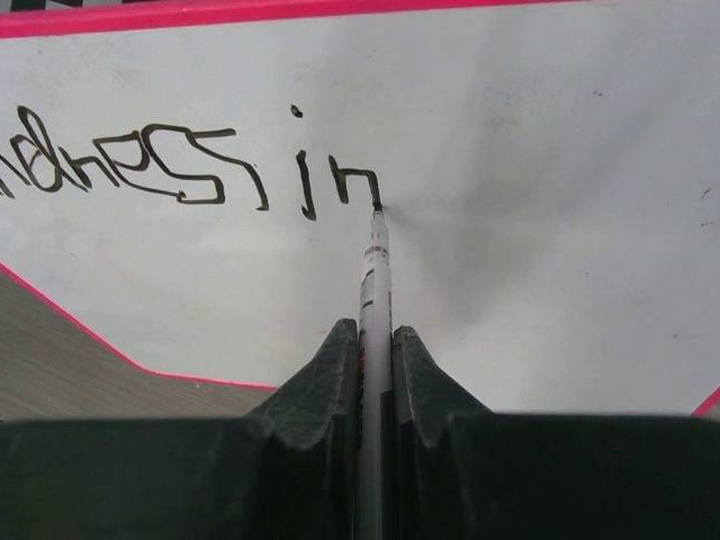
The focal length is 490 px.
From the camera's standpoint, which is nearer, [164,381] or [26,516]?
[26,516]

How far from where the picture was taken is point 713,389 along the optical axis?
245 millimetres

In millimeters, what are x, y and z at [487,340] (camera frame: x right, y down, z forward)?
(68, 37, 255)

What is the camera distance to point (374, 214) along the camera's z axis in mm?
186

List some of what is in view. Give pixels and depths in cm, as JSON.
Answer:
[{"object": "white marker", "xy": [376, 293], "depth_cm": 14.4}]

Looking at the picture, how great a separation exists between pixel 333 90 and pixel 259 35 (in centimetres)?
2.5

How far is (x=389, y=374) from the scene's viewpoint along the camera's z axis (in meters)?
0.11

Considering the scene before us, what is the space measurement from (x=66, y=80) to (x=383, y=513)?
0.556 ft

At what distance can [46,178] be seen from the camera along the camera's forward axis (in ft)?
0.71

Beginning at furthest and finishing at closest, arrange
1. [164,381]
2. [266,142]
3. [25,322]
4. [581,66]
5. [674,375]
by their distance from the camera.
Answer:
1. [25,322]
2. [164,381]
3. [674,375]
4. [266,142]
5. [581,66]

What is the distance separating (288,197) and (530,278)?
10.6 centimetres

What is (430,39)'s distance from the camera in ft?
0.42

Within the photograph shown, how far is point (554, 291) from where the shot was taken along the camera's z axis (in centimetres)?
20.8

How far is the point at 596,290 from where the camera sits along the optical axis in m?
0.20

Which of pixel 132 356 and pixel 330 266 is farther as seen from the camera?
pixel 132 356

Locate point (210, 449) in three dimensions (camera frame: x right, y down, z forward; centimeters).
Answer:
(-1.0, 1.3, 3.4)

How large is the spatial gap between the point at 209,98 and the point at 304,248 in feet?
0.26

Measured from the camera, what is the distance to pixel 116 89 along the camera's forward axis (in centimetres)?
16.6
